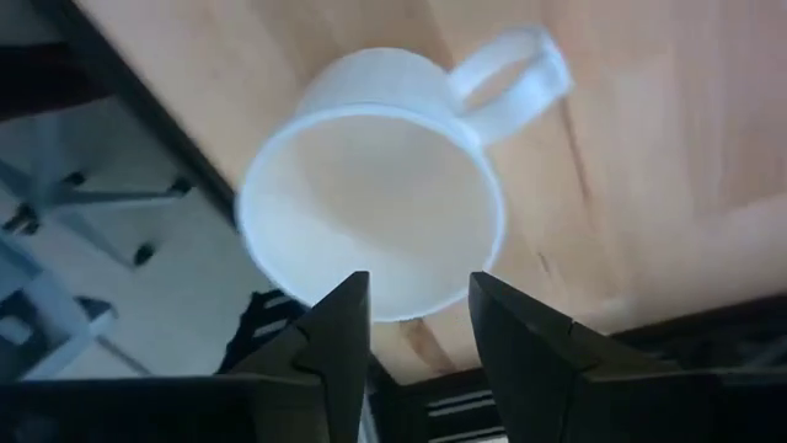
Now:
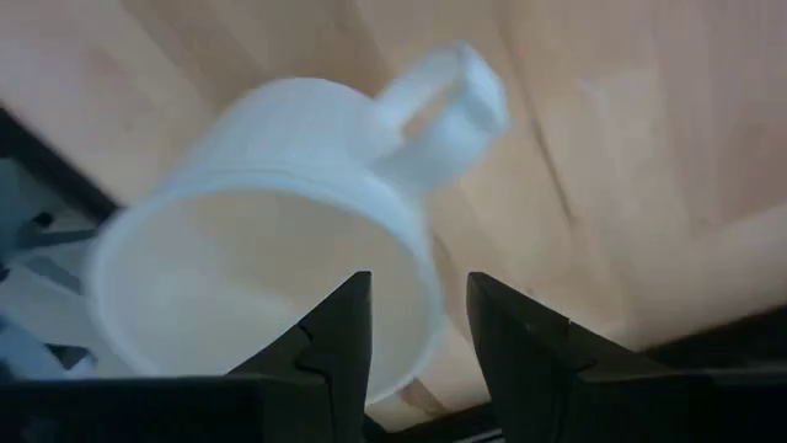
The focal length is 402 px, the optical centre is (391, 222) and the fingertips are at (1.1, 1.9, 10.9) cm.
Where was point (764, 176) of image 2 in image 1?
[764, 170]
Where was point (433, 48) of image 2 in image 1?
[487, 34]
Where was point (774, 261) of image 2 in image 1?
[768, 251]
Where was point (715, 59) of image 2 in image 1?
[725, 59]
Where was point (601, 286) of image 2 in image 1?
[608, 260]
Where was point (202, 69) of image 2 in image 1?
[291, 40]
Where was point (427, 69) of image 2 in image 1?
[499, 45]
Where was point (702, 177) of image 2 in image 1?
[708, 166]
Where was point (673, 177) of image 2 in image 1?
[681, 164]
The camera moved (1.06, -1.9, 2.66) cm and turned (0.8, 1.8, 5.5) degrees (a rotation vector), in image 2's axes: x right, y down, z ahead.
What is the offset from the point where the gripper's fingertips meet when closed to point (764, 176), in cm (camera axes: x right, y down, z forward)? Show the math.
Match in image 1: (764, 170)
Lens distortion: small
Corrected for the turn = (764, 170) rotated by (-0.8, -1.8, -5.5) degrees = (734, 143)
Disparity in y = 143 − 176 = -33 px
Pixels from centre = 143 − 222 = -79 px
Depth = (focal length × move down − pixels from centre × move ahead) ÷ disparity = (402 × (-1.9) − (-79) × 2.66) ÷ (-33) = (-763.8 − (-210.14)) ÷ (-33) = -553.66 ÷ (-33) = 16.8 cm
Right of the camera ≈ 15.8 cm
Down from the camera ≈ -2.0 cm
Offset = (right, down, depth) − fingertips = (15.8, -2.0, 16.8) − (1.1, 1.9, 10.9) = (14.7, -3.9, 5.9) cm
If I closed now, would that point be between the fingertips? no
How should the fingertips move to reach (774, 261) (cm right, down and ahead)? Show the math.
Match in image 1: (768, 251)
Lens distortion: small
Corrected for the turn = (768, 251) rotated by (-0.8, -1.8, -5.5) degrees = (746, 221)
Disparity in y = 221 − 261 = -40 px
Pixels from centre = 221 − 222 = -1 px
Depth = (focal length × move down − pixels from centre × move ahead) ÷ disparity = (402 × (-1.9) − (-1) × 2.66) ÷ (-40) = (-763.8 − (-2.66)) ÷ (-40) = -761.14 ÷ (-40) = 19.0 cm
Right of the camera ≈ 18.3 cm
Down from the camera ≈ 1.9 cm
Offset = (right, down, depth) − fingertips = (18.3, 1.9, 19.0) − (1.1, 1.9, 10.9) = (17.2, 0.0, 8.1) cm
If I closed now, would that point be between the fingertips? no
